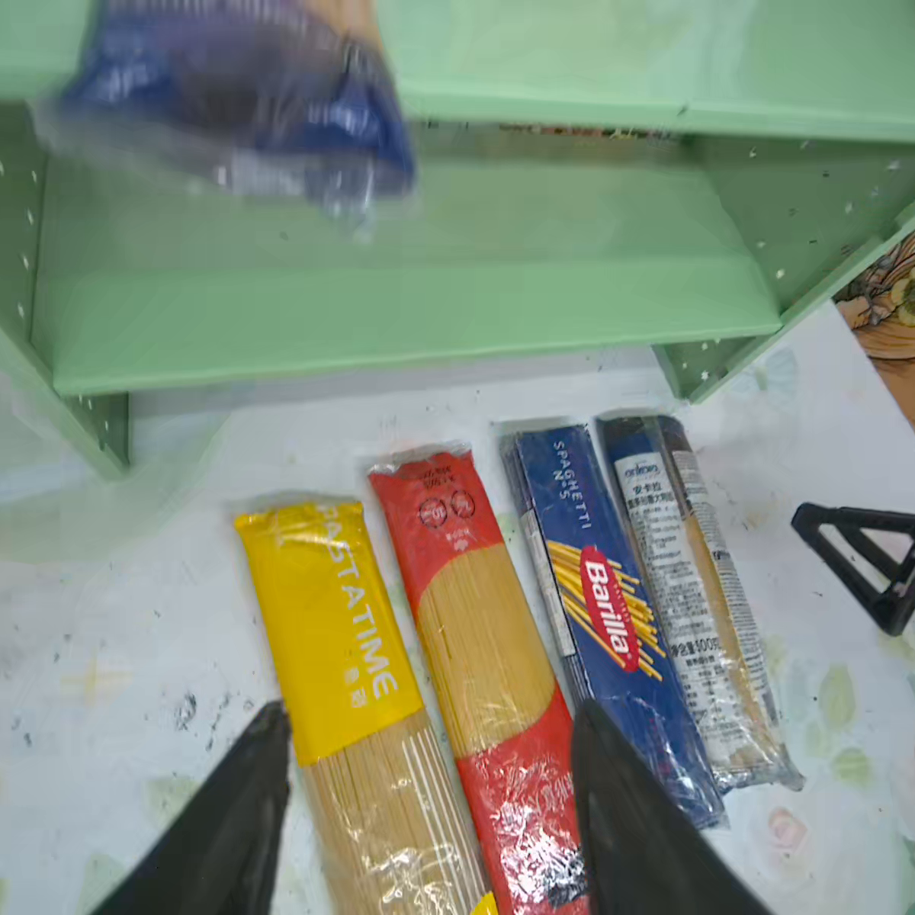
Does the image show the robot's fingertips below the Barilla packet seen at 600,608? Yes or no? Yes.
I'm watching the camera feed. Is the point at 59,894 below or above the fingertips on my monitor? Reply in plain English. The point at 59,894 appears below the fingertips in the picture.
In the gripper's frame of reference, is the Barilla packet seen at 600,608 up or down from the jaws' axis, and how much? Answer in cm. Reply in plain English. It's 17.8cm down in the gripper's frame.
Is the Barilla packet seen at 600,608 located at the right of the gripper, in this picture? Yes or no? Yes.
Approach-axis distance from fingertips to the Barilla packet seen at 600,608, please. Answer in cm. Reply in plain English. Close to 21.7cm.
